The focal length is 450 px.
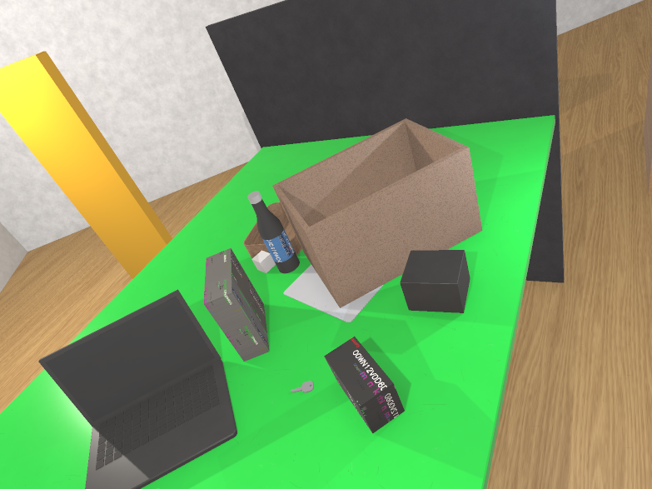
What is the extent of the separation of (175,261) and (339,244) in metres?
0.71

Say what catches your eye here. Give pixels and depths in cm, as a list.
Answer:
- laptop (146, 395): 96.2 cm
- block (263, 261): 118.1 cm
- box (365, 384): 72.3 cm
- bottle (274, 236): 109.6 cm

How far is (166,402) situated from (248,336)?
0.730 feet

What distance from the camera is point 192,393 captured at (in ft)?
3.04

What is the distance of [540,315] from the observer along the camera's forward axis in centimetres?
165.5

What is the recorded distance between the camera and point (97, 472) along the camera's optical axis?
2.791 feet

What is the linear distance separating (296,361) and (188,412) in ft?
0.77

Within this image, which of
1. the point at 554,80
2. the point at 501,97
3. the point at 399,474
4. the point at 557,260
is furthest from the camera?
the point at 557,260

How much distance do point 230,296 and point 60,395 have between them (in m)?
0.58

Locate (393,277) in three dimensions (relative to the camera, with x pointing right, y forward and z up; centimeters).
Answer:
(15.3, 101.1, -7.6)

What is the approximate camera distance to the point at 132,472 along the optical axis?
0.82 metres

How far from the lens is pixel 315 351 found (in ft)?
3.03

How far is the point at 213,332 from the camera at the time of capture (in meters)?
1.08

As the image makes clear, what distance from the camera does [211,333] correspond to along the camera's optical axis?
3.533 ft

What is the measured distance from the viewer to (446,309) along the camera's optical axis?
2.897ft

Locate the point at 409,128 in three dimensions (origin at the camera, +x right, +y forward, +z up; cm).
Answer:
(20.8, 111.2, 28.9)

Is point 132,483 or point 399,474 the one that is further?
point 132,483
